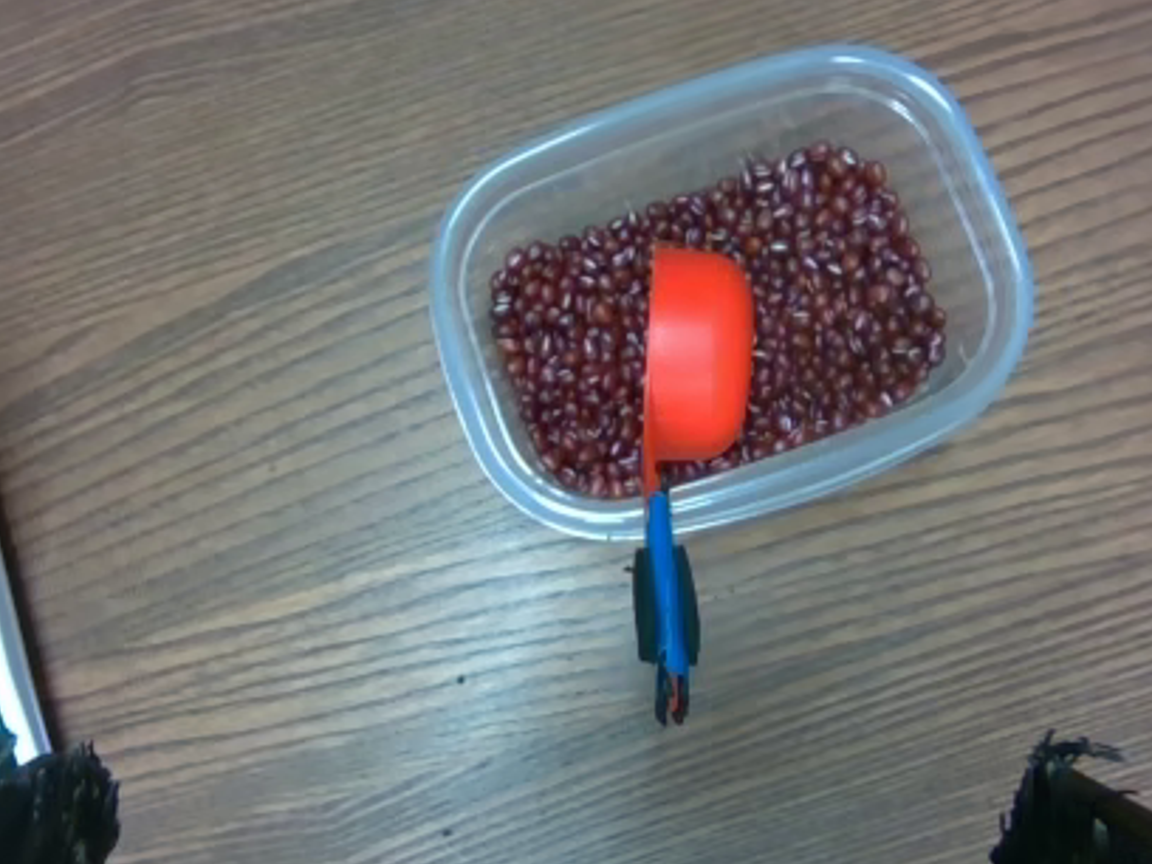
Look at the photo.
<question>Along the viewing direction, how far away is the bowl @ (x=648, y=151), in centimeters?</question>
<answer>27.1</answer>
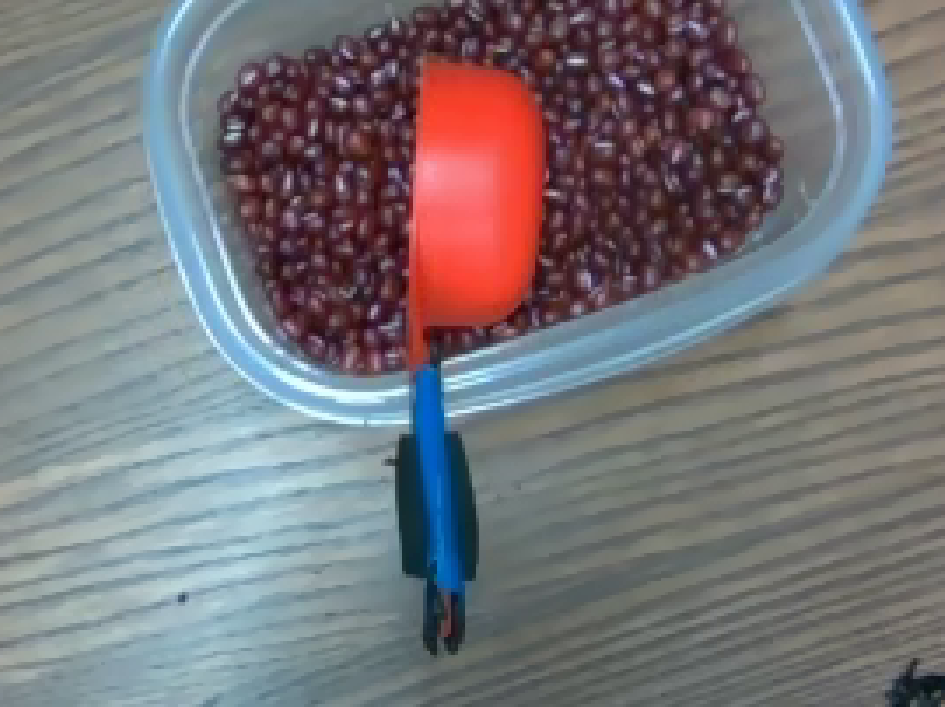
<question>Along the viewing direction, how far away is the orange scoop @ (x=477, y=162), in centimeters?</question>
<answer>25.0</answer>
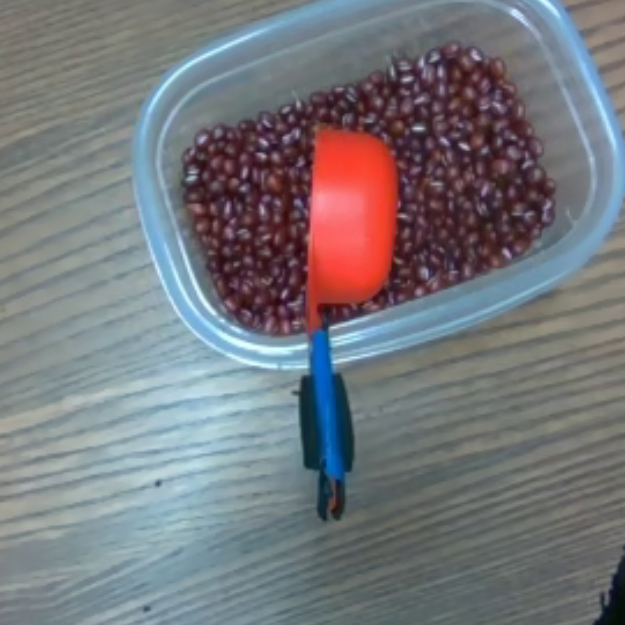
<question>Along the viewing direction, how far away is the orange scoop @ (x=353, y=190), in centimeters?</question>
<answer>25.0</answer>
